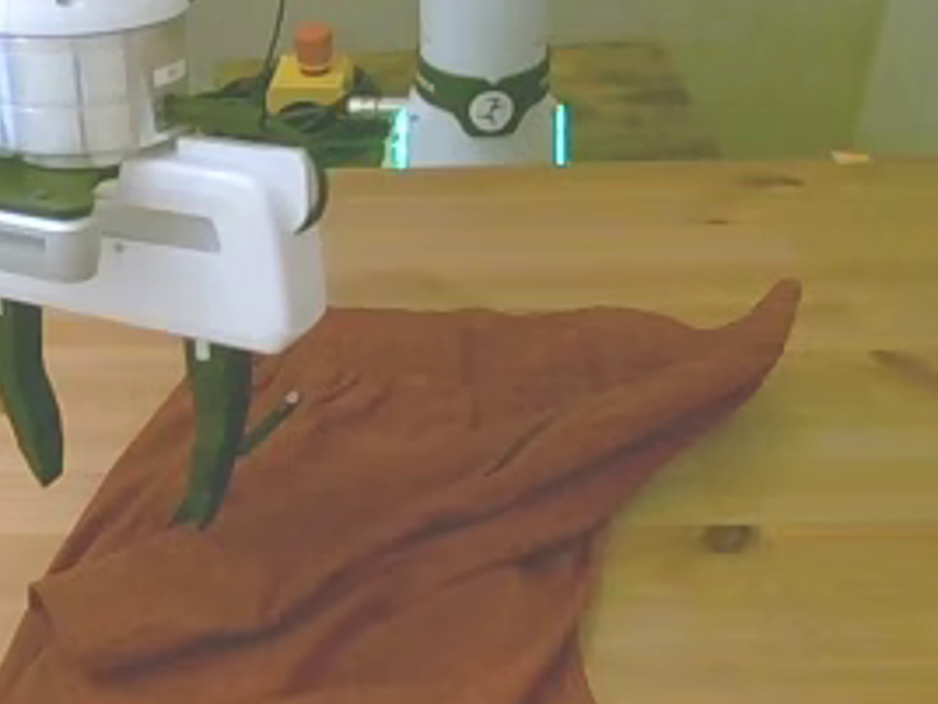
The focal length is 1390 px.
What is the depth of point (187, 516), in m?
0.60
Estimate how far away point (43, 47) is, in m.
0.51
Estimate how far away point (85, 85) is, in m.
0.52
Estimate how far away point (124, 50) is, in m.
0.52
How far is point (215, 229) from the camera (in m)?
0.53
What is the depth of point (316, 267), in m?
0.55
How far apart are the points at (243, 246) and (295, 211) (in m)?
0.02
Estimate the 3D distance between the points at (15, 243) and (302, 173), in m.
0.14
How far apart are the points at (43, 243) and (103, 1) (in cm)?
11.6
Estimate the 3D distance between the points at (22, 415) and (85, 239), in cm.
11.0
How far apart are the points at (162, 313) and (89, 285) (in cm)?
3.7
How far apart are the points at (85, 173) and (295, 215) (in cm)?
8.5
